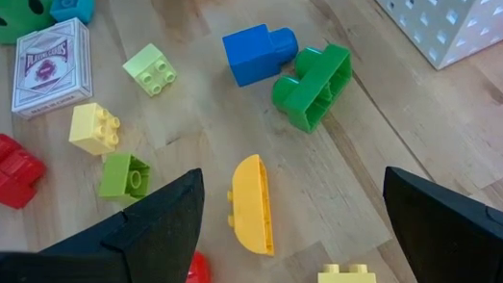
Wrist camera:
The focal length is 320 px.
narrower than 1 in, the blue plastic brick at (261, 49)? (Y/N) N.
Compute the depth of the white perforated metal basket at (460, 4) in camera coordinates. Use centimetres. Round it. 20 cm.
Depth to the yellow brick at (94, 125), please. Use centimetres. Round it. 25 cm.
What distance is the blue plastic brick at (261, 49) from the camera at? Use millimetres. 250 mm.
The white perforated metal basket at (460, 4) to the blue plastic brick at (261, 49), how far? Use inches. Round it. 5 in.
